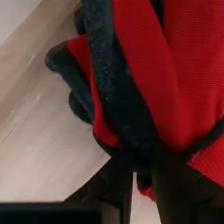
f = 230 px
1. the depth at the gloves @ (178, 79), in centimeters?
10
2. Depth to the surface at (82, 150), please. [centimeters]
14
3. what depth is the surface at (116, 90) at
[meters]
0.09
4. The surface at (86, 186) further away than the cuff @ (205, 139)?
No
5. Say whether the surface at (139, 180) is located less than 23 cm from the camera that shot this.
Yes
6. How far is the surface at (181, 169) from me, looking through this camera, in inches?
3
